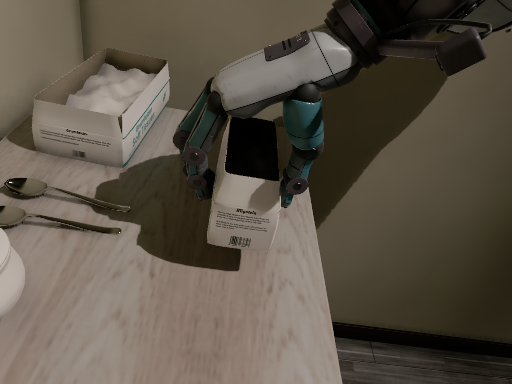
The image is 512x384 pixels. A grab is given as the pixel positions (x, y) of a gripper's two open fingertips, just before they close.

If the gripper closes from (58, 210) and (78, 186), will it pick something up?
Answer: Yes

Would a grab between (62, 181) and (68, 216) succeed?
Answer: Yes

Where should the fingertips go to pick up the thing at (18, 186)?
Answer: [[47, 210], [68, 183]]

